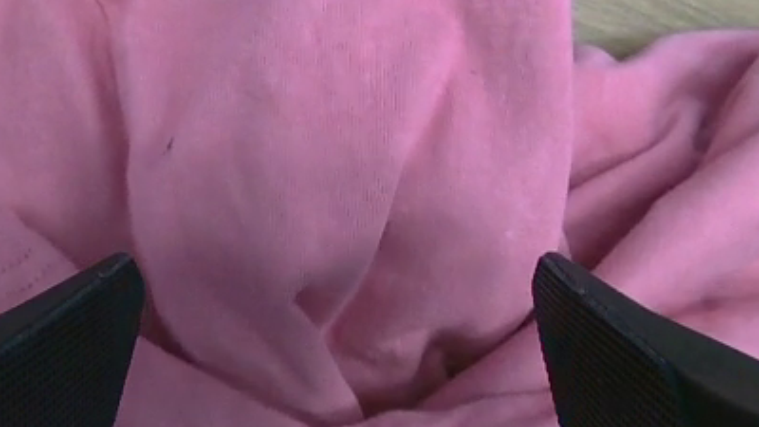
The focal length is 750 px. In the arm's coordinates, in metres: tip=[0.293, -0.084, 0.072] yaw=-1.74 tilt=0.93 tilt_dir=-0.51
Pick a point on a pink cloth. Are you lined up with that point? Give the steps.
Pink cloth: at (247, 42)
Where the gripper would land, going straight down: (320, 269)
Gap right in the picture ≈ -0.011 m
Gap up in the picture ≈ 0.049 m
Picture right, in the arm's axes = (cos(yaw), sin(yaw)) = (cos(-1.74), sin(-1.74)) = (-0.168, -0.986)
Picture up, in the arm's axes = (-sin(yaw), cos(yaw)) = (0.986, -0.168)
Move = gap right × picture right + gap up × picture up = -0.011 × (-0.168, -0.986) + 0.049 × (0.986, -0.168) = (0.050, 0.003) m
Target = tip + move = (0.293, -0.084) + (0.050, 0.003) = (0.343, -0.081) m
Length of the move = √(0.050² + 0.003²) = 0.050 m
Lined up (within 0.02 m)? 0.050 ≥ 0.02, so no
